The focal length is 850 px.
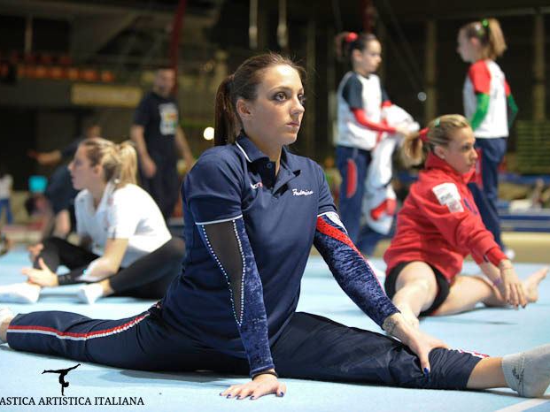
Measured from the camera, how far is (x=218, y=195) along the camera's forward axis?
1898mm

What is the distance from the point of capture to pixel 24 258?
6294mm

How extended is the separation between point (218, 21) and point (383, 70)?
4.16 m

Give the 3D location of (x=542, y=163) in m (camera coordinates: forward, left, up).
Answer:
(16.76, -5.30, 0.85)

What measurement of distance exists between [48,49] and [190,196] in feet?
56.8

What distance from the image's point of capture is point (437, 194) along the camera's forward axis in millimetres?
3201

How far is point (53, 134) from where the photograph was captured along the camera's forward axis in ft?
57.2

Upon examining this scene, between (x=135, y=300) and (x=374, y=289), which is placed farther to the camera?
(x=135, y=300)

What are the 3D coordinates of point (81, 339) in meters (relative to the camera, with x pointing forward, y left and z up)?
(2.29, 0.52, -0.36)

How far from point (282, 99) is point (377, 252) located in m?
5.05

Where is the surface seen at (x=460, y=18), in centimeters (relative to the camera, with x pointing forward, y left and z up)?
(1944, -425, 433)

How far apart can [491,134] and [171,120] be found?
2.46 metres

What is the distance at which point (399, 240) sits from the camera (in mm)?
3361

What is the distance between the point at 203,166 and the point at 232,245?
195mm

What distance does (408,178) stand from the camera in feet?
43.2

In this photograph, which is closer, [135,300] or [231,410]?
[231,410]

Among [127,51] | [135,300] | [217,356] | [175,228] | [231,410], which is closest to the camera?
[231,410]

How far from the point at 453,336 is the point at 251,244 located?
3.85 ft

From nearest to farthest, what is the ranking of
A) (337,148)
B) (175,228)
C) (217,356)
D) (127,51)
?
(217,356) < (337,148) < (175,228) < (127,51)

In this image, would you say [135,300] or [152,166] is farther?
[152,166]

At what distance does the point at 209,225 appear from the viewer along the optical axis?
6.28 ft

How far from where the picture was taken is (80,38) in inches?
703

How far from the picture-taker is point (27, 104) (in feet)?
52.6
